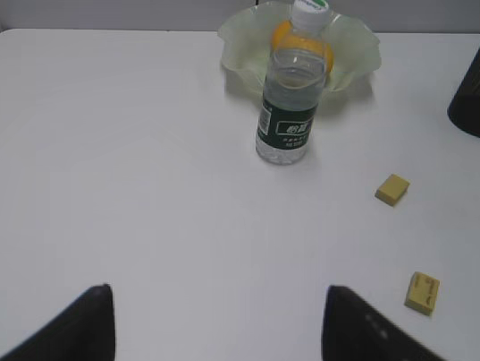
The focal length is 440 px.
(1) Which half of the photo should I crop off to keep the part of the pen holder @ (470, 111), right or left?
1: left 2: right
Solution: 1: left
(2) Should a centred tool travel away from or towards the right side of the frame to grab the pen holder @ (470, 111)?
1: away from 2: towards
Solution: 2: towards
